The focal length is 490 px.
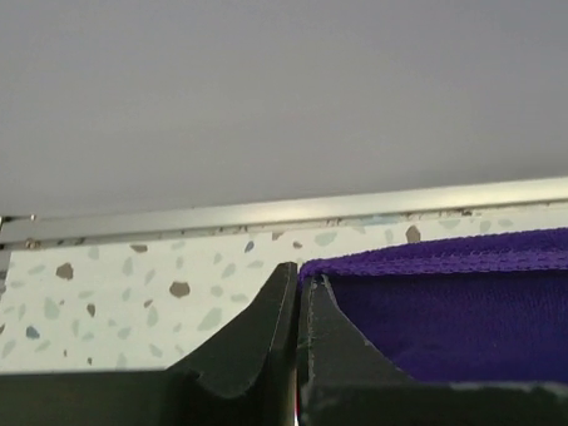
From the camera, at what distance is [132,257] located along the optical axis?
46.3 centimetres

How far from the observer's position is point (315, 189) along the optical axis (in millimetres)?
435

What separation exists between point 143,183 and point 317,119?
7.08 inches

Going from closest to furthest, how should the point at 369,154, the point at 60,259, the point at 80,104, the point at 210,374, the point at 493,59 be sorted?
the point at 210,374 → the point at 493,59 → the point at 80,104 → the point at 369,154 → the point at 60,259

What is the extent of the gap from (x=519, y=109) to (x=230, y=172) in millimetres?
228

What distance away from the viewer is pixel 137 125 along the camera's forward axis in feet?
1.15

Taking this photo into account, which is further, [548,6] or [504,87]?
[504,87]

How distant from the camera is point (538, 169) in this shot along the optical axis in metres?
0.39

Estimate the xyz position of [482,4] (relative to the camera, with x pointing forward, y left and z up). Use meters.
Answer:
(0.234, -0.100, 0.106)

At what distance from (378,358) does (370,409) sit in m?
0.05

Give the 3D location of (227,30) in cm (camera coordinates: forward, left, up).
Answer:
(26.0, 3.0, 9.7)

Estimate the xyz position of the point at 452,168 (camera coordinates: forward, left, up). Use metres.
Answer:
(0.395, -0.140, 0.037)

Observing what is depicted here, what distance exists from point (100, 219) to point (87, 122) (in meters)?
0.16

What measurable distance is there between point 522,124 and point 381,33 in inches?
5.68

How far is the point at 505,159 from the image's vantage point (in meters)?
0.38

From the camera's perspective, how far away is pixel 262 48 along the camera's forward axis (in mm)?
271

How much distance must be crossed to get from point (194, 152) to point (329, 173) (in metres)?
0.11

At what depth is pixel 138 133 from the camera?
14.17 inches

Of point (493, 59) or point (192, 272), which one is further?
point (192, 272)

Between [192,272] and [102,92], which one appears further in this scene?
[192,272]

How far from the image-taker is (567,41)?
0.26 metres

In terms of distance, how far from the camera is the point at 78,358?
17.28 inches

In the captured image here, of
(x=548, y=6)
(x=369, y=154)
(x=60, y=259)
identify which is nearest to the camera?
(x=548, y=6)
